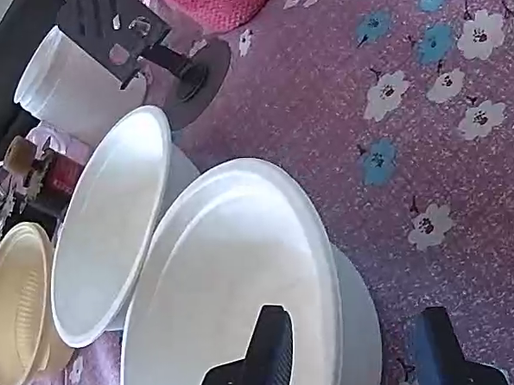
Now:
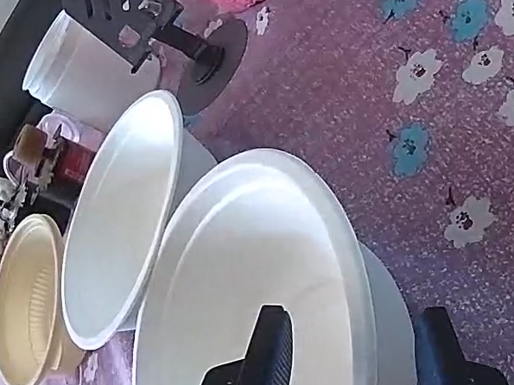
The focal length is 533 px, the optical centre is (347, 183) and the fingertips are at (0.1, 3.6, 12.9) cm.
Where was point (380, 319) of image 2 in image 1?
[348, 315]
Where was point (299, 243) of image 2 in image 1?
[276, 247]
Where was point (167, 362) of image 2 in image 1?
[154, 361]
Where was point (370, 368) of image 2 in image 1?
[337, 360]
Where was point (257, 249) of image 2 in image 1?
[238, 253]
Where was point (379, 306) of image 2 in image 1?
[348, 303]
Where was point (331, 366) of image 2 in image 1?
[305, 360]
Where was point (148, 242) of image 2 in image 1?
[136, 248]
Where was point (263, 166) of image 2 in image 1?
[247, 174]
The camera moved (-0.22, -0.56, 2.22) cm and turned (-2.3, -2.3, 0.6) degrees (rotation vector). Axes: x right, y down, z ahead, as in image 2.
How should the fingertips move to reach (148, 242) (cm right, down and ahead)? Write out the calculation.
Match in image 1: (136, 248)
Lens distortion: too large to triangulate
Depth ≈ 33.4 cm
Right of the camera ≈ -13.3 cm
Down from the camera ≈ 3.9 cm
From the fingertips = (right, down, depth) - fingertips = (-13.3, 3.9, 33.4) - (0.1, 3.6, 12.9) = (-13.4, 0.3, 20.5) cm
Between the fingers? no
